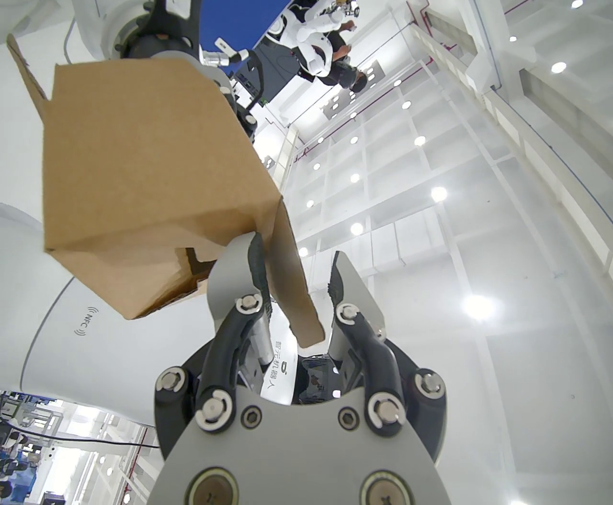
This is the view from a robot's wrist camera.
**Question:** Give me the depth of the carton at 144,158. Measure in meters.
**Answer:** 0.08 metres or so.

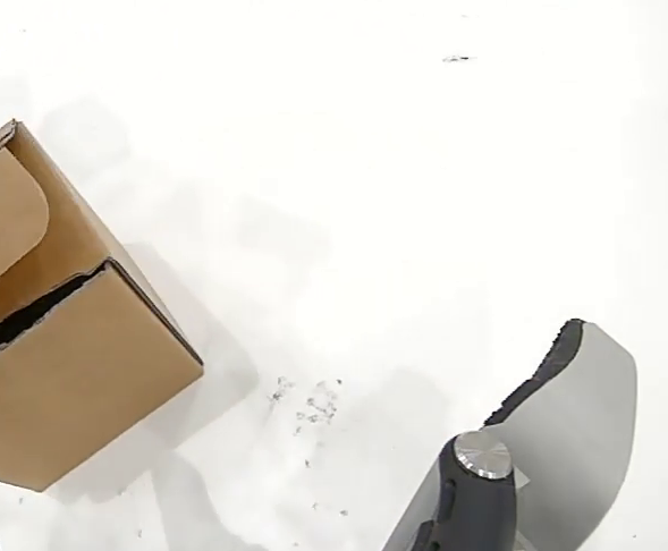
**Question:** Give me the depth of the carton at 60,375. Measure in meters.
**Answer:** 0.15 metres or so.

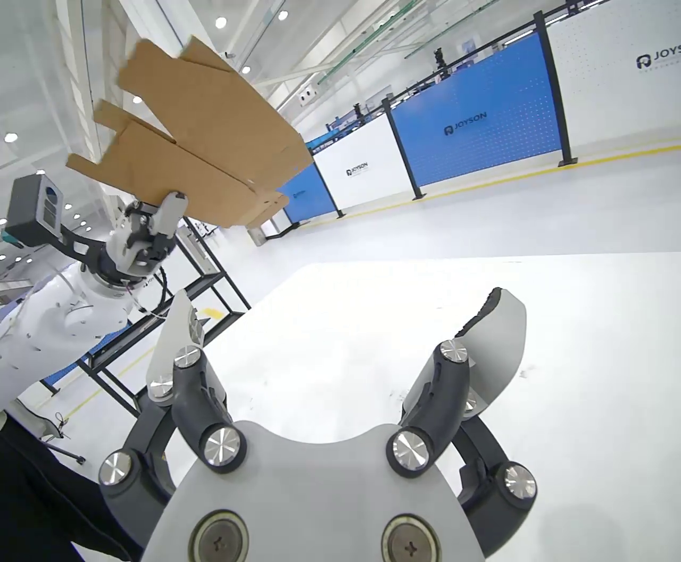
**Question:** Give me the depth of the surface at 431,375. Measure in meters.
**Answer:** 0.08 metres or so.

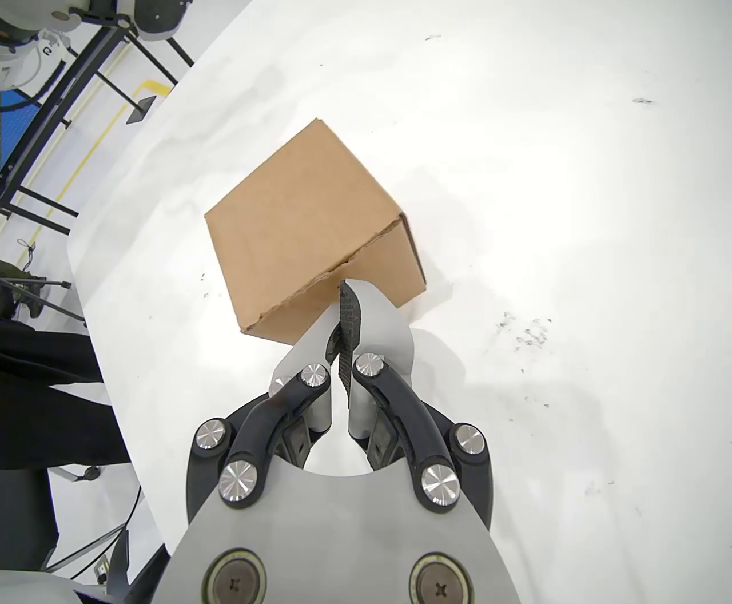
**Question:** Give me the depth of the surface at 512,501. Measure in meters.
**Answer:** 0.13 metres or so.

